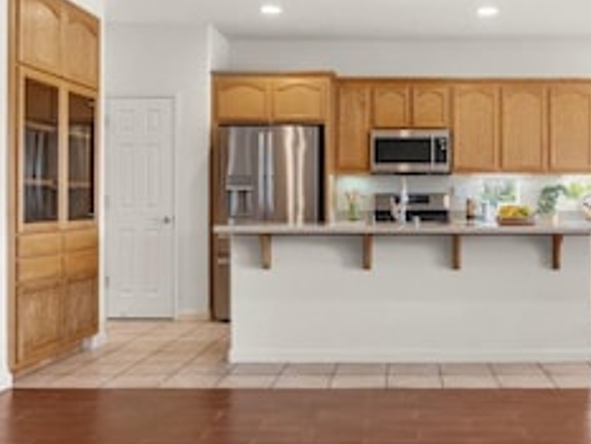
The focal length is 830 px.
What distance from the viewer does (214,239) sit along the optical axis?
782cm

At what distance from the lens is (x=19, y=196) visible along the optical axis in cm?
517

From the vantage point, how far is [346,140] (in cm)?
811

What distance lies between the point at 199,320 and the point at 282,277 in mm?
2321

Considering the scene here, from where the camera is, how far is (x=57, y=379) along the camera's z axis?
17.5 feet

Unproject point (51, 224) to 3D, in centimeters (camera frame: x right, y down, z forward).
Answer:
(-153, 1, 558)

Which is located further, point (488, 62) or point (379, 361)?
point (488, 62)

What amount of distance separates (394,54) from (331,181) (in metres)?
1.51

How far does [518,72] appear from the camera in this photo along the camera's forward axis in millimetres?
8180

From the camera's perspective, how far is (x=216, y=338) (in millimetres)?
6771

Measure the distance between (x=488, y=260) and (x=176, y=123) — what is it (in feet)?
11.8

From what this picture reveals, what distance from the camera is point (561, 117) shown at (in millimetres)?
7830

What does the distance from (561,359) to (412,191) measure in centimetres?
314

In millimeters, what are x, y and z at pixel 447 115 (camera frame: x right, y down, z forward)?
(1502, -1041, 7973)

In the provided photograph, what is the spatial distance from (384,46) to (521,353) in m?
3.95

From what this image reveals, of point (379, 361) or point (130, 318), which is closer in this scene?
point (379, 361)

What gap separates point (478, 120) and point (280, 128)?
193 centimetres

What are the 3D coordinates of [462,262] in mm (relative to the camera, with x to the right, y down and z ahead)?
(1134, 271, 5483)

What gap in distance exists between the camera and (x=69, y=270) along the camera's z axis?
5.83 m

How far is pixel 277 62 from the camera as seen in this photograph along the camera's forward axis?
8494 millimetres

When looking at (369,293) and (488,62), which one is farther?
(488,62)
